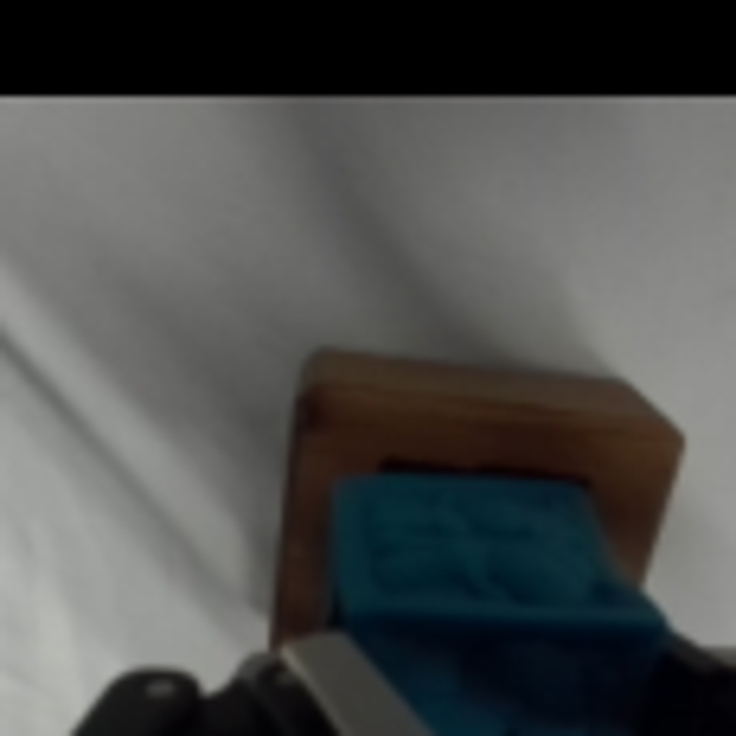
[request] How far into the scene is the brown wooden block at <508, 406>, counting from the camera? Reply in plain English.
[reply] The brown wooden block at <508, 406> lies at roughly 17.6 cm from the camera.
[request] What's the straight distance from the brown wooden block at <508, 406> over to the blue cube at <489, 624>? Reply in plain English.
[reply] The real-world distance between the brown wooden block at <508, 406> and the blue cube at <489, 624> is approximately 6.5 cm.
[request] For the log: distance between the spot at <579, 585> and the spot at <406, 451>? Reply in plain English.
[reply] The distance of the spot at <579, 585> from the spot at <406, 451> is about 5.6 cm.
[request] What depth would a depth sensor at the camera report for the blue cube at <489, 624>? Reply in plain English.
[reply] In this image, the depth of the blue cube at <489, 624> is roughly 12.0 cm.
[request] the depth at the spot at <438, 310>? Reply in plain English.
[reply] The depth of the spot at <438, 310> is 20.6 cm.
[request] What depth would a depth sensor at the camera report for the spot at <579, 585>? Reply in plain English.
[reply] Seen from the camera, the spot at <579, 585> lies at a depth of 12.9 cm.
